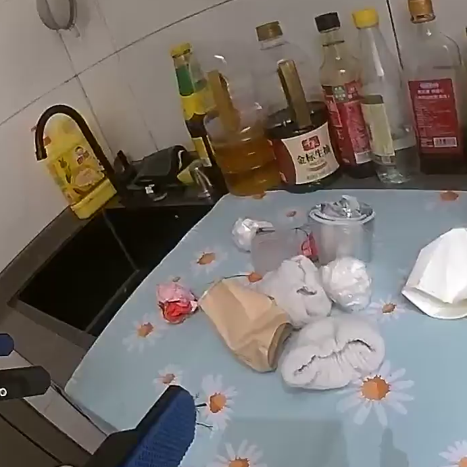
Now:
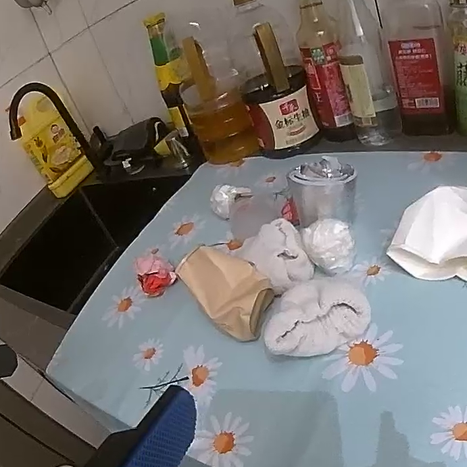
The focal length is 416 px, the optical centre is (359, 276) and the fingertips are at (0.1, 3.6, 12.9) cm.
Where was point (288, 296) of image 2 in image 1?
[306, 331]
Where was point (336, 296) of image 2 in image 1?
[352, 333]
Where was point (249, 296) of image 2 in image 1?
[268, 329]
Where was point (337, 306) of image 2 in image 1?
[352, 342]
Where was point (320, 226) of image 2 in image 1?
[339, 264]
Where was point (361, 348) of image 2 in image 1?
[375, 383]
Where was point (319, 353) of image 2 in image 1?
[333, 387]
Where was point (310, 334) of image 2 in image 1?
[326, 368]
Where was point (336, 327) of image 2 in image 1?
[351, 363]
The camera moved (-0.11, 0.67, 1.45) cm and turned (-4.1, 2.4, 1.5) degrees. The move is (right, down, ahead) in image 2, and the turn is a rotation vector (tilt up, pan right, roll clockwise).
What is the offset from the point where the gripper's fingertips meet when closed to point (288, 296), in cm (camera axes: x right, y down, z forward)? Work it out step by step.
Match in image 1: (306, 331)
Lens distortion: small
Without the rotation = (306, 331) rotated by (4.1, -2.4, -1.5) degrees = (290, 303)
Disparity in y = 303 - 296 = 7 px, too small to triangulate
Depth: about 33.2 cm
Right of the camera = (x - centre x) * depth / focal length = (288 - 359) * 33.2 / 416 = -5.7 cm
Down from the camera = (y - centre y) * depth / focal length = (296 - 276) * 33.2 / 416 = 1.6 cm
From the fingertips = (right, down, depth) - fingertips = (-5.7, 1.6, 33.2) - (0.1, 3.6, 12.9) = (-5.8, -2.0, 20.3) cm
Is that point where the fingertips would close? no
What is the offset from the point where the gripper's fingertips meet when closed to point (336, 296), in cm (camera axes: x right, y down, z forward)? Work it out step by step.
Match in image 1: (352, 333)
Lens distortion: small
Without the rotation = (352, 333) rotated by (4.1, -2.4, -1.5) degrees = (336, 303)
Disparity in y = 303 - 296 = 7 px, too small to triangulate
Depth: about 32.9 cm
Right of the camera = (x - centre x) * depth / focal length = (336 - 359) * 32.9 / 416 = -1.8 cm
Down from the camera = (y - centre y) * depth / focal length = (296 - 276) * 32.9 / 416 = 1.6 cm
From the fingertips = (right, down, depth) - fingertips = (-1.8, 1.6, 32.9) - (0.1, 3.6, 12.9) = (-1.9, -2.0, 20.0) cm
Is that point where the fingertips would close? no
